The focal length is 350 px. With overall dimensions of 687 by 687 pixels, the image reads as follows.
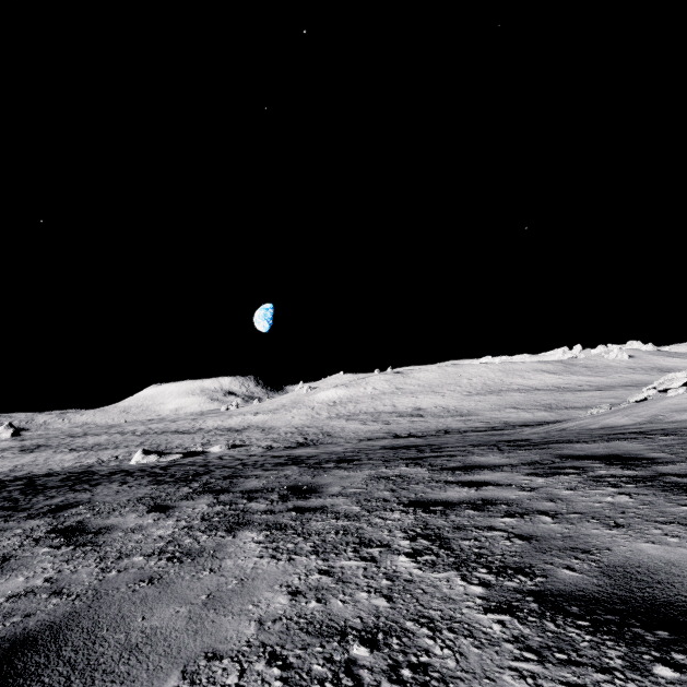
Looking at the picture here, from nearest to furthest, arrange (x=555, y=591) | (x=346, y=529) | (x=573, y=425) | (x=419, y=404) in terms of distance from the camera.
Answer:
(x=555, y=591)
(x=346, y=529)
(x=573, y=425)
(x=419, y=404)

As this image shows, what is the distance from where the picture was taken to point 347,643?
1.37 m

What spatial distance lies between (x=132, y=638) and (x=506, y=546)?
204 cm

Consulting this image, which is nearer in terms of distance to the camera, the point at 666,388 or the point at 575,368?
the point at 666,388

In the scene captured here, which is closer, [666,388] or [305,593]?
[305,593]

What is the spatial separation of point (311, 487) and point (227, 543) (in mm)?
2475

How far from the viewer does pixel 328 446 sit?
81.2ft

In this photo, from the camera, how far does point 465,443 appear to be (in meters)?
9.53

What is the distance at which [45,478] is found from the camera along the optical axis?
54.1 ft

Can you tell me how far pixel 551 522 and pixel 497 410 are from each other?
45283 millimetres

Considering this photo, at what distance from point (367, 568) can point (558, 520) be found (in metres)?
1.49

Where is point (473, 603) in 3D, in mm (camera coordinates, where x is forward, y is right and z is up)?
(1556, 579, -1164)

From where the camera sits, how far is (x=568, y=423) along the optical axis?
39.2 ft

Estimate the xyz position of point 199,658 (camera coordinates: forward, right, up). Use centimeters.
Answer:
(138, -57, -125)

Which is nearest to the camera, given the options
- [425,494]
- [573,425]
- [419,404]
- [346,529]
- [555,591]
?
[555,591]

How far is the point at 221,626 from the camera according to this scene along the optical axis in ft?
5.25

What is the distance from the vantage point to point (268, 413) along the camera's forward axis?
2954 inches

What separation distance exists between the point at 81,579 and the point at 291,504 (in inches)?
85.6

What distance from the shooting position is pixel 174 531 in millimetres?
3467

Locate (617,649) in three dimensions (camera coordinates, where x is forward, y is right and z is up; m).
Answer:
(1.17, 0.92, -1.03)

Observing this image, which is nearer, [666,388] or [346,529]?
[346,529]

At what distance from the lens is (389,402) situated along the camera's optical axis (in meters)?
62.3

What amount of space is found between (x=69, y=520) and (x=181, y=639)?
172 inches
